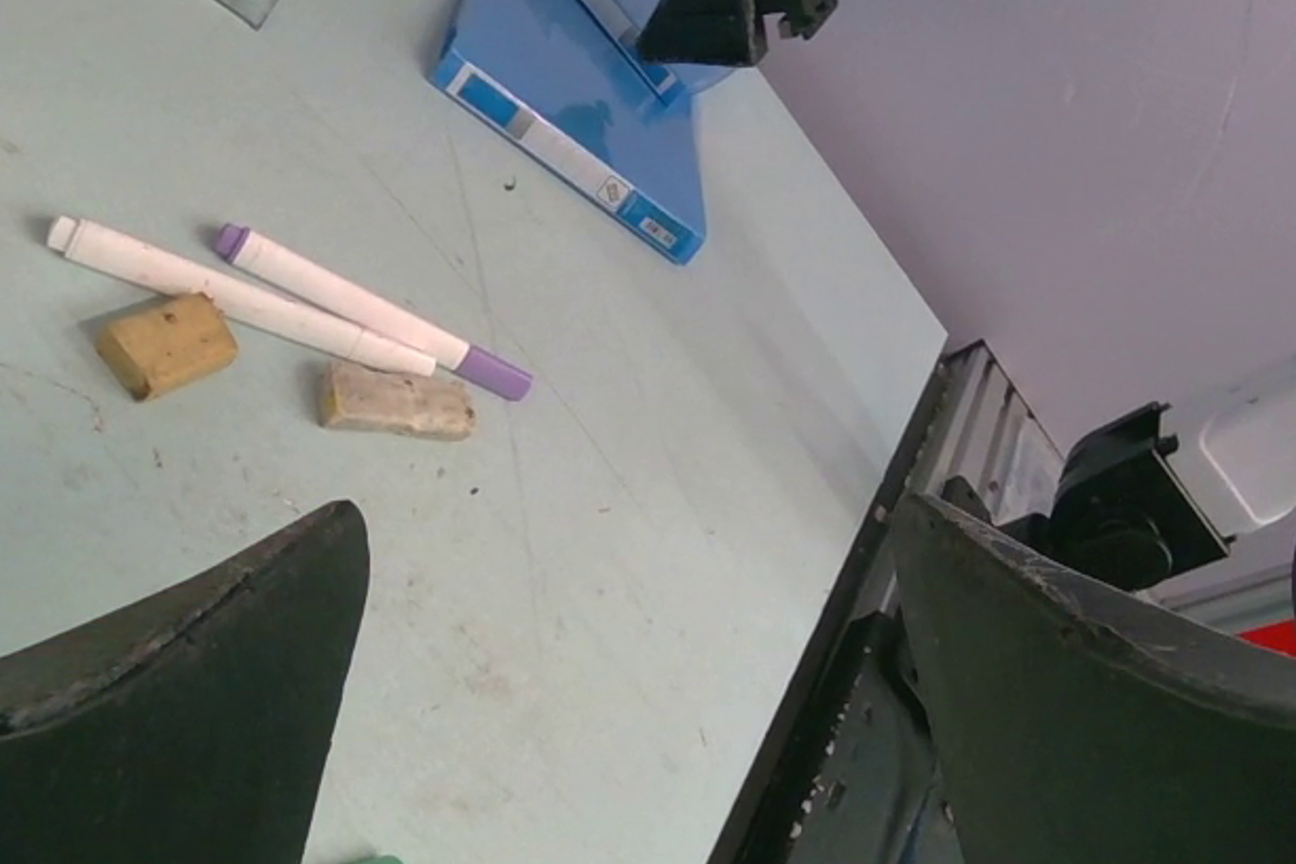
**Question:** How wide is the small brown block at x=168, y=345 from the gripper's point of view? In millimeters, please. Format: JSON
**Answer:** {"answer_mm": 33}

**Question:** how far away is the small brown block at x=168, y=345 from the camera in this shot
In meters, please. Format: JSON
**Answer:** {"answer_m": 0.256}

